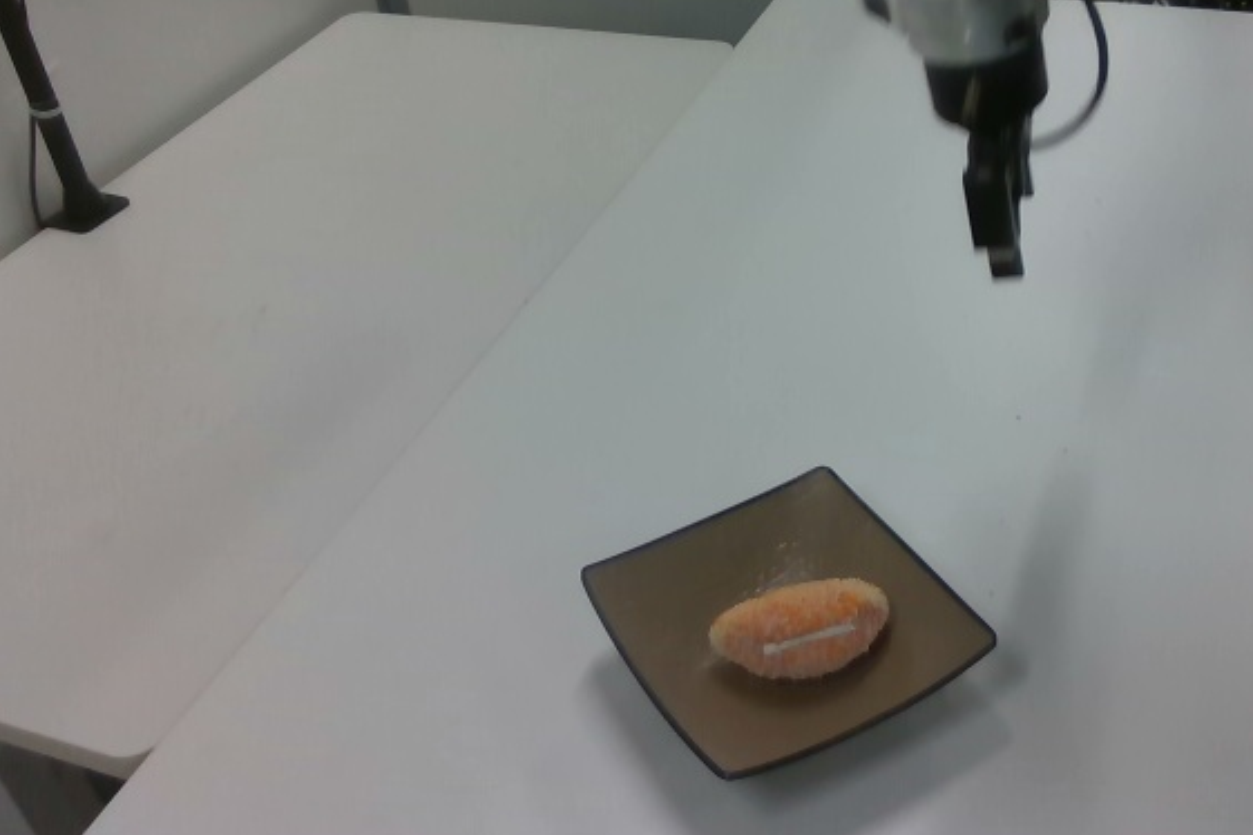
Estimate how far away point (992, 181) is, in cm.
85.6
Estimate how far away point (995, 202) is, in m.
0.864
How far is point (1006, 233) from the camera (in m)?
0.876
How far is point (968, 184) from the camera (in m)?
0.862
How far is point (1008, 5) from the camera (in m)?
0.805
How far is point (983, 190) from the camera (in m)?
0.862
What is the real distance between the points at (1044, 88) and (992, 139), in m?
0.046
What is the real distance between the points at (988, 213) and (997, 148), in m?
0.042
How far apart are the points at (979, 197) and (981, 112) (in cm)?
5.3
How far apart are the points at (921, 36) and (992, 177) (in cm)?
9.9
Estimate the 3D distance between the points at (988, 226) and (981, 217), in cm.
2.9
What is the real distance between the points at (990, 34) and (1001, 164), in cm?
9.6
